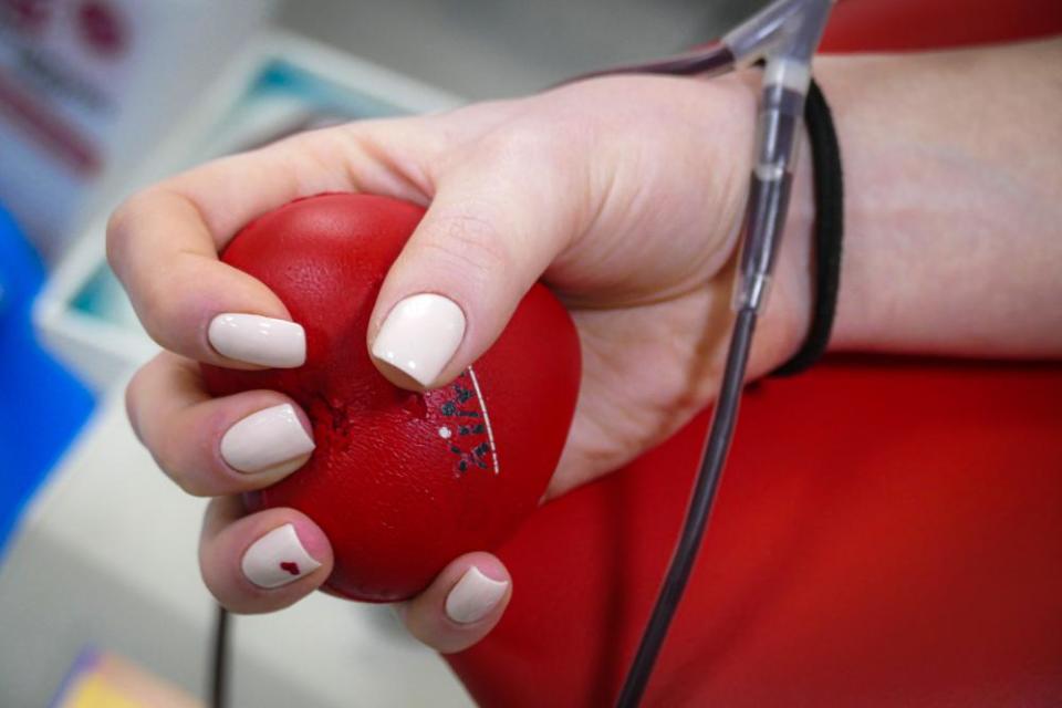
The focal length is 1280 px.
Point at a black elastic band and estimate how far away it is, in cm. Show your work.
Location: (822, 230)
Endpoints: (813, 363), (818, 84)
Span in pixels = sqrt((818 - 813)**2 + (363 - 84)**2) = 279 px
Actual span ~ 5.7 cm
Depth = focal length * actual span / span in pixels = 1280 * 5.7 / 279 = 26.2 cm
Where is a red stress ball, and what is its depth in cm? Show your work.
Location: (385, 429)
Endpoints: (289, 204), (481, 549)
Span in pixels = sqrt((481 - 289)**2 + (549 - 204)**2) = 395 px
Actual span ~ 6.4 cm
Depth = focal length * actual span / span in pixels = 1280 * 6.4 / 395 = 20.7 cm
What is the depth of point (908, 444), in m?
0.253
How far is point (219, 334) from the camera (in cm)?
19.7
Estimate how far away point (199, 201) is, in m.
0.234
